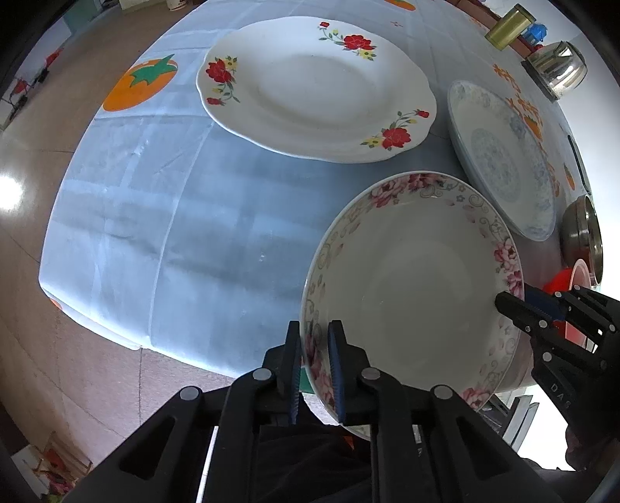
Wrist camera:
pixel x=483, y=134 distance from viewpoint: 17.2 centimetres
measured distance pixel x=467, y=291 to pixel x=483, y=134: 16.9 centimetres
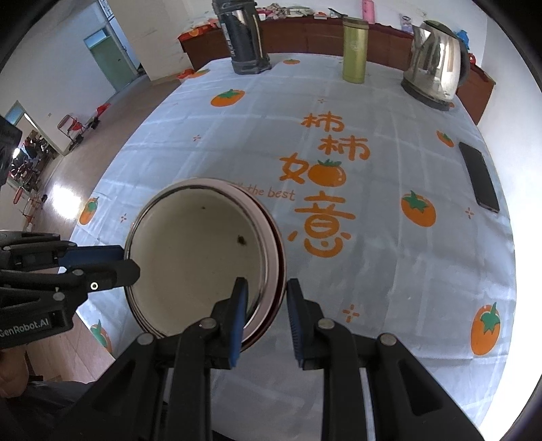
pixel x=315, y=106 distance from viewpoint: 36.4 centimetres
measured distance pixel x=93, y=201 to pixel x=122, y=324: 34.5 centimetres
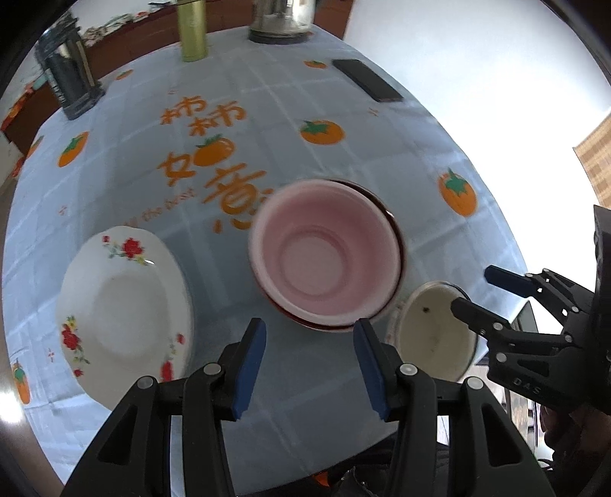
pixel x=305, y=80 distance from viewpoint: 33.0 centimetres
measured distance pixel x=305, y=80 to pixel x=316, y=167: 22.1 centimetres
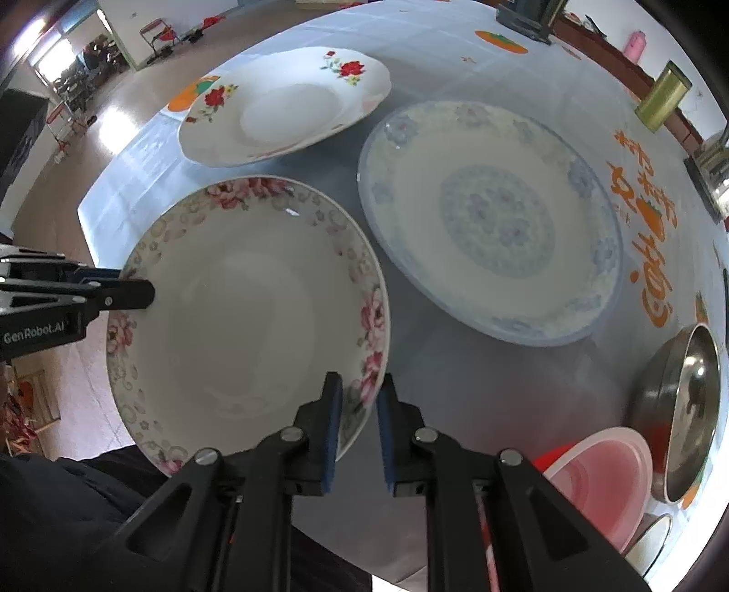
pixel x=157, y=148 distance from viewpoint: 20.3 centimetres
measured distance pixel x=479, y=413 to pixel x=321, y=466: 10.0 centimetres
